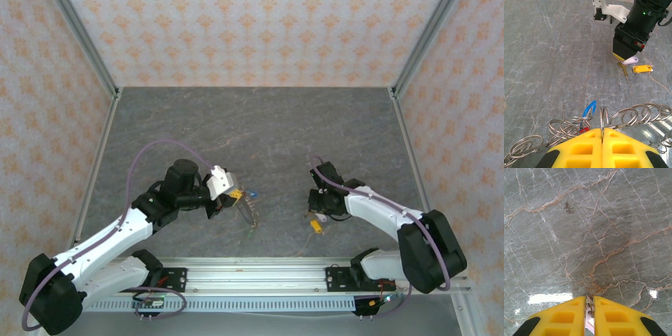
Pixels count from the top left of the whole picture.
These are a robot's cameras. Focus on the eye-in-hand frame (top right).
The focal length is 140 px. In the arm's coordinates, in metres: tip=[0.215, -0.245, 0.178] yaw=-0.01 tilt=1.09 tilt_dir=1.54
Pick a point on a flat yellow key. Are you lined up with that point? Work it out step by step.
Flat yellow key: at (642, 69)
Where the gripper would land if lowered vertically: (599, 165)
Error right in the image ≈ 0.107 m
Error up in the image ≈ 0.212 m
Image right, in the arm's axes = (cos(yaw), sin(yaw)) = (cos(-0.01), sin(-0.01)) = (1.000, -0.010)
Image up, in the arm's axes = (-sin(yaw), cos(yaw)) = (0.010, 1.000)
Move = error right × image right + error up × image up = 0.107 × (1.000, -0.010) + 0.212 × (0.010, 1.000) = (0.109, 0.211) m
New position = tip + move = (0.215, -0.245) + (0.109, 0.211) = (0.324, -0.034) m
Length of the move = √(0.109² + 0.211²) = 0.237 m
Lined up (within 0.02 m)? 0.237 ≥ 0.02, so no
